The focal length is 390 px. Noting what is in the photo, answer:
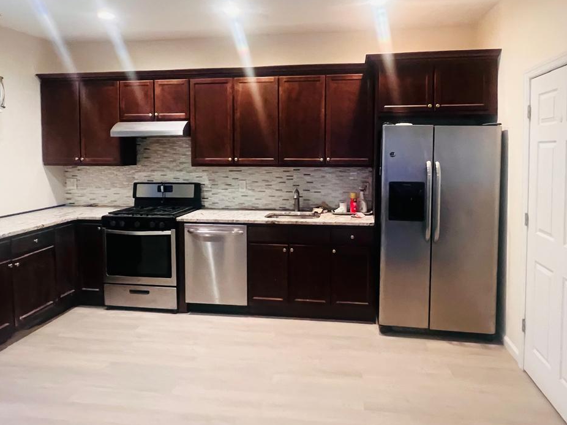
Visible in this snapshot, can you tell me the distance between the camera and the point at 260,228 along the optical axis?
3.78 m

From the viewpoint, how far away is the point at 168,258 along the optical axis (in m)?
3.96

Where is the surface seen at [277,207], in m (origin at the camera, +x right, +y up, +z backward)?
(-0.05, 0.09, -4.32)

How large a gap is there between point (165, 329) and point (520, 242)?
118 inches

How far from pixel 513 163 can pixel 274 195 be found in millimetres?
2299

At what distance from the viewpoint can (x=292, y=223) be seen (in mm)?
3708

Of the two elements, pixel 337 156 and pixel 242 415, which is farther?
pixel 337 156

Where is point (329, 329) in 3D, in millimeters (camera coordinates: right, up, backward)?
(418, -1003, -3643)

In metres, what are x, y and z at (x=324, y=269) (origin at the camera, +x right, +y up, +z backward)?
(0.39, -0.49, -3.74)

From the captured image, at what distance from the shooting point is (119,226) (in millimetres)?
3975

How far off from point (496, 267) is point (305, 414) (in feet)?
6.24

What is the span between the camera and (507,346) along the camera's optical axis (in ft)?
10.6

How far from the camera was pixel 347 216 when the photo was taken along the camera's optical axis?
152 inches

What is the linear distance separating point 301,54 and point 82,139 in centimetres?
252

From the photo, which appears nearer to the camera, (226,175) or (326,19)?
(326,19)

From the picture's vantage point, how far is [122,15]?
340cm

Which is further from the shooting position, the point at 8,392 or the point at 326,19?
the point at 326,19

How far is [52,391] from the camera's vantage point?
9.23ft

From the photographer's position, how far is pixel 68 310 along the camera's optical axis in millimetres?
4109

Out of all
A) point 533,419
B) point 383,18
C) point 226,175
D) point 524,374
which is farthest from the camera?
point 226,175

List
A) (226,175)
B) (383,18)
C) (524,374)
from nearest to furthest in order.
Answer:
1. (524,374)
2. (383,18)
3. (226,175)

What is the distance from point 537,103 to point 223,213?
292 centimetres

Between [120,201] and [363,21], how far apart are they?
3293mm
